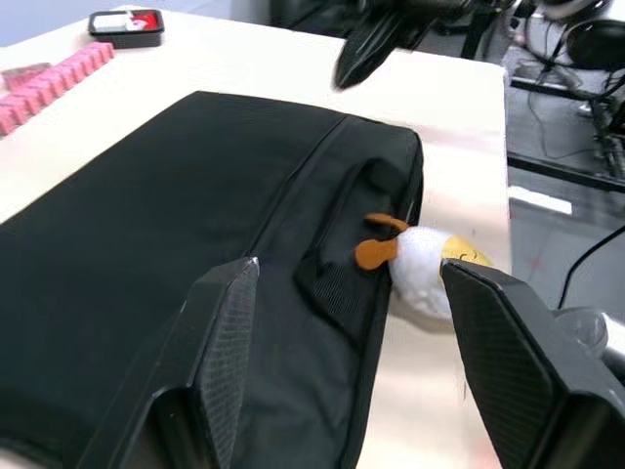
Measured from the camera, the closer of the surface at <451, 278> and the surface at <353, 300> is the surface at <451, 278>.
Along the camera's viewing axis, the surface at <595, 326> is 11 inches out.
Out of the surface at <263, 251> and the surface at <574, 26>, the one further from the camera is the surface at <574, 26>.
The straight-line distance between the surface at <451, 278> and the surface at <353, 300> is 7 inches.
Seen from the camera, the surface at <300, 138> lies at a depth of 15 inches.
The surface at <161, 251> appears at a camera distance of 10 inches.
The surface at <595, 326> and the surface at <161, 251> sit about 12 inches from each other.
